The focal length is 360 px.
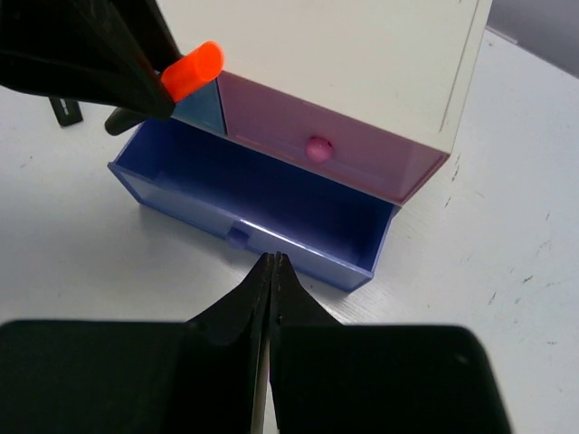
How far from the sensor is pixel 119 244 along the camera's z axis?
0.333m

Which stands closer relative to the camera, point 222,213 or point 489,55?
point 222,213

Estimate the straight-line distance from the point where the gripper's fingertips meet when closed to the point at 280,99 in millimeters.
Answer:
117

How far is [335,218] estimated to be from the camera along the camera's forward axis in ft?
1.166

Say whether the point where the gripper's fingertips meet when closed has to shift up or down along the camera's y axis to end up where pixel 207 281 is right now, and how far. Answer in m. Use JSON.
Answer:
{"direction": "down", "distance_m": 0.038}

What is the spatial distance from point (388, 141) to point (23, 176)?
0.355m

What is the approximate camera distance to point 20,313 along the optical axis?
306mm

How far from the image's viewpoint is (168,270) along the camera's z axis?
327mm

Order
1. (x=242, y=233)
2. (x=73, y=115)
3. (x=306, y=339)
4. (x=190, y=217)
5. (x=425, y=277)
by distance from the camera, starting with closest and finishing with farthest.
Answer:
(x=306, y=339) → (x=242, y=233) → (x=190, y=217) → (x=425, y=277) → (x=73, y=115)

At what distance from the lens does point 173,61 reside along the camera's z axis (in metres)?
0.198

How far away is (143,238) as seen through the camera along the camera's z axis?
1.105 feet

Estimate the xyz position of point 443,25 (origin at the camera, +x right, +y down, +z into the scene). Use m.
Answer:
(0.104, -0.133, 0.237)

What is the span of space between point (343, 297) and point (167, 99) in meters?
0.227

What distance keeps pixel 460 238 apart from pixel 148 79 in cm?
31.6

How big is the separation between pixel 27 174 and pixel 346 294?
338mm

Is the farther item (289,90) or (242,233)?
(242,233)

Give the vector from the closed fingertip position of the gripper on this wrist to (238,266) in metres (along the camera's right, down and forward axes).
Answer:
(-0.042, 0.025, 0.184)

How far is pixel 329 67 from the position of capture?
22.0 cm

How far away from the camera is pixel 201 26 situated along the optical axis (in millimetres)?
224

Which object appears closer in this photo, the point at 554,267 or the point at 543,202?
the point at 554,267

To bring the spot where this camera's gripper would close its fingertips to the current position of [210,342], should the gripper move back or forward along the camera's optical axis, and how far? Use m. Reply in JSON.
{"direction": "back", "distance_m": 0.108}

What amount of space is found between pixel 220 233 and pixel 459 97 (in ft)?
0.724

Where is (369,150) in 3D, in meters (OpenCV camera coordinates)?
(0.052, -0.047, 0.233)

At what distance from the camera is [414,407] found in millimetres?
29

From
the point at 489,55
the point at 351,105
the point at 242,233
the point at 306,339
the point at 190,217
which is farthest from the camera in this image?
the point at 489,55

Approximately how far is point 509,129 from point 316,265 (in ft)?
0.987

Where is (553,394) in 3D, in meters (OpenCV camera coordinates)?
(0.233, 0.152, 0.310)
